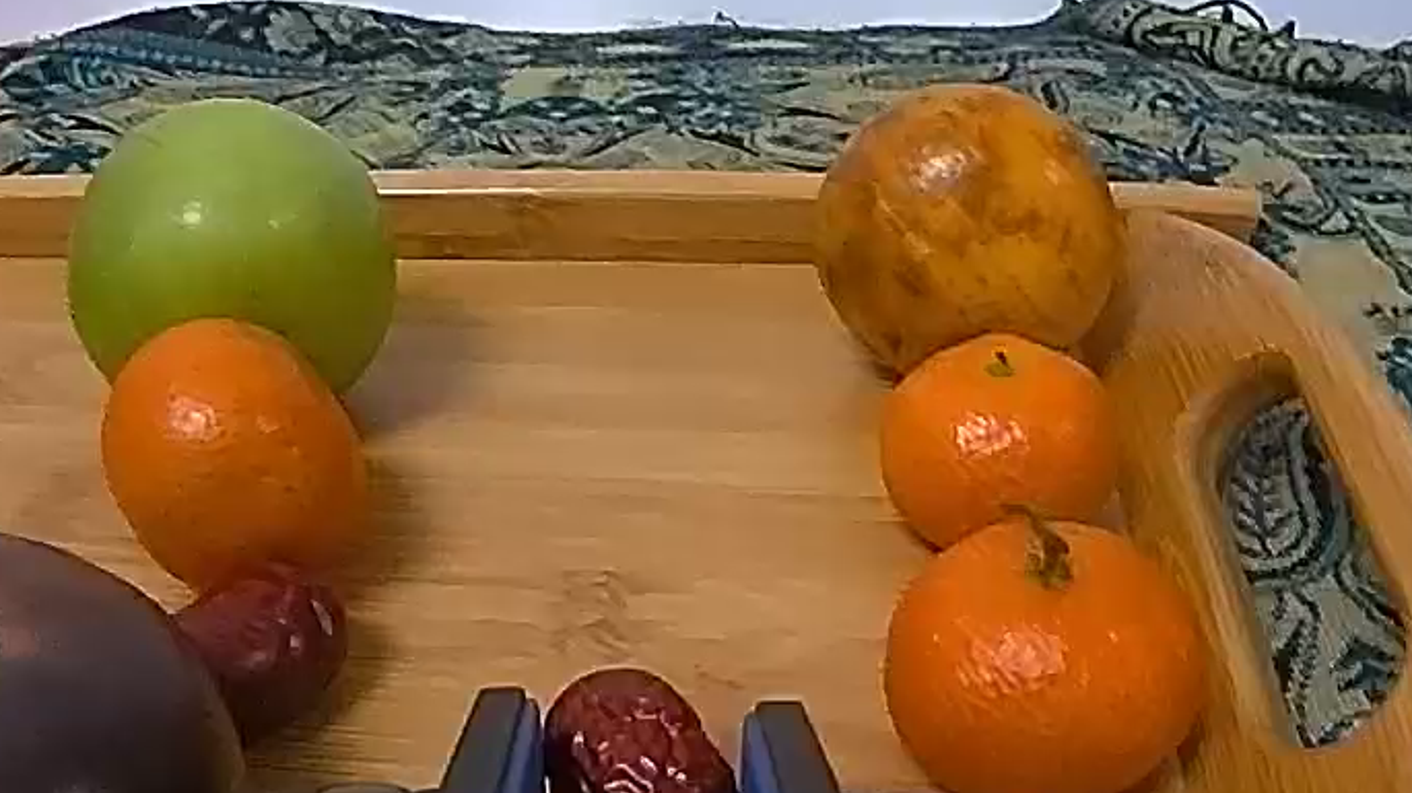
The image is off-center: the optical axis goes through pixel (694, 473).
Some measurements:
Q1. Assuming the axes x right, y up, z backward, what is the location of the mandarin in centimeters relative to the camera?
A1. (4.8, -3.7, -17.7)

